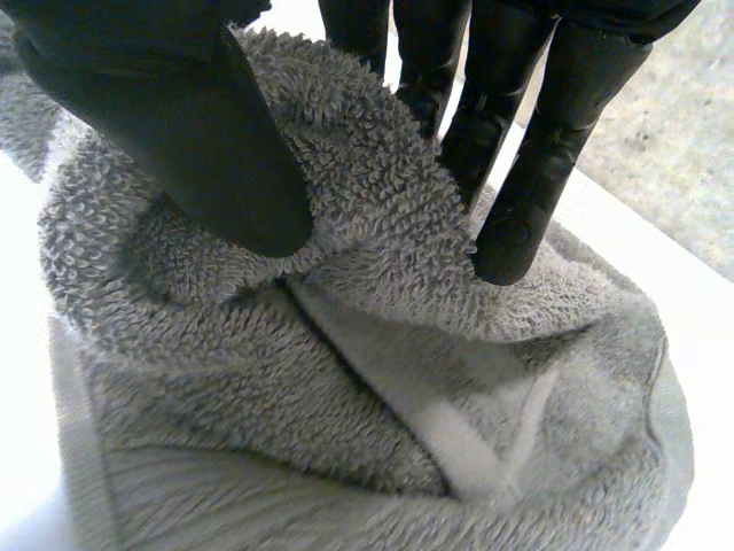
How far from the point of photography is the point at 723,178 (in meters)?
0.52

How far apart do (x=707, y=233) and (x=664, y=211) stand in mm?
52

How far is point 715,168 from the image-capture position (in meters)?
0.52

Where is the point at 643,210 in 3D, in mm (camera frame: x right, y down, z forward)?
(360, -78, 574)

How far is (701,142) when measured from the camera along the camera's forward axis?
0.52 meters

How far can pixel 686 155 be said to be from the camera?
534 mm

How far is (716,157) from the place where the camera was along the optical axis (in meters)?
0.52

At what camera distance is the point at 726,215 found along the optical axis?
1.727ft

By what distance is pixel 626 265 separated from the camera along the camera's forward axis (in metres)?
0.48

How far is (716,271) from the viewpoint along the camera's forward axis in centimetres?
54.5

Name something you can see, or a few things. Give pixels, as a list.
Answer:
- towel (344, 389)

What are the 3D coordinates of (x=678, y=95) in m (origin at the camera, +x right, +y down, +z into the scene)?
(0.369, -0.206, 0.524)

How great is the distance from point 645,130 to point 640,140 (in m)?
0.01

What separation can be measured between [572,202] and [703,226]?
16.7cm

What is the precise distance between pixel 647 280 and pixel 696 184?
0.16 meters
